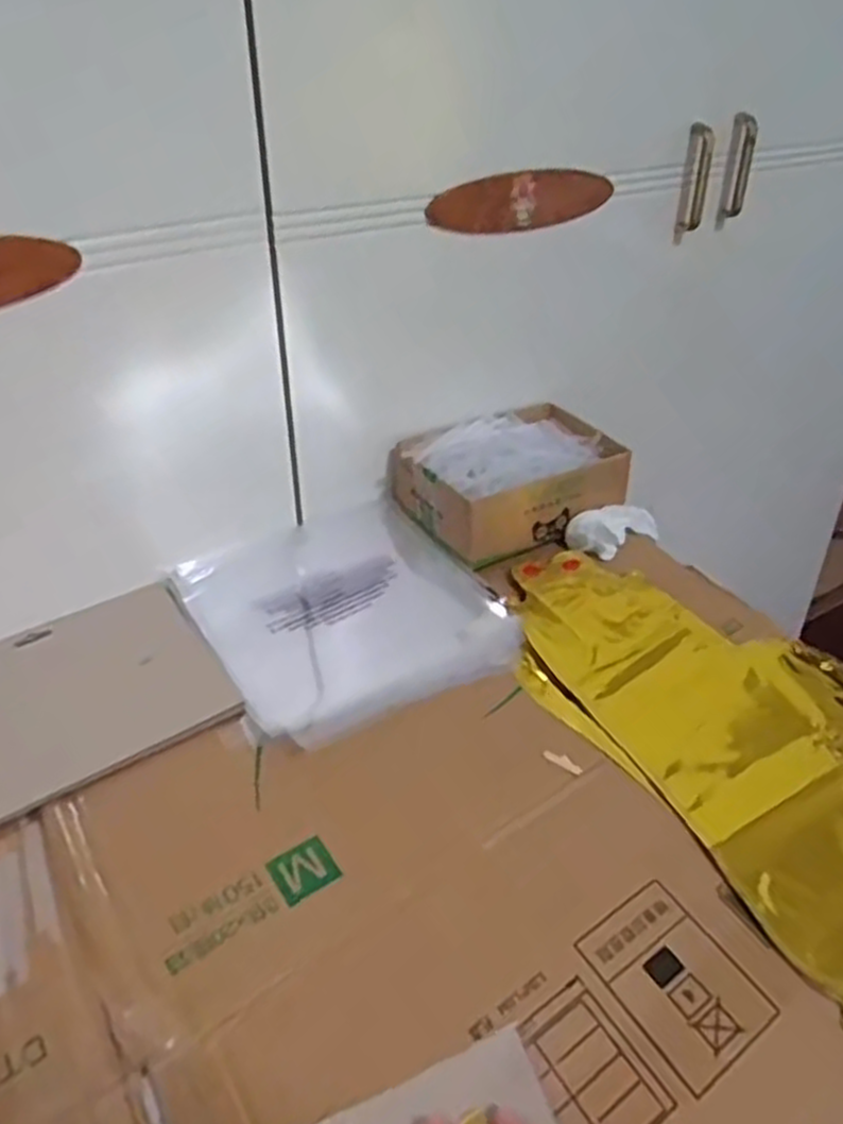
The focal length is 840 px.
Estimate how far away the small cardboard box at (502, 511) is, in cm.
77.5
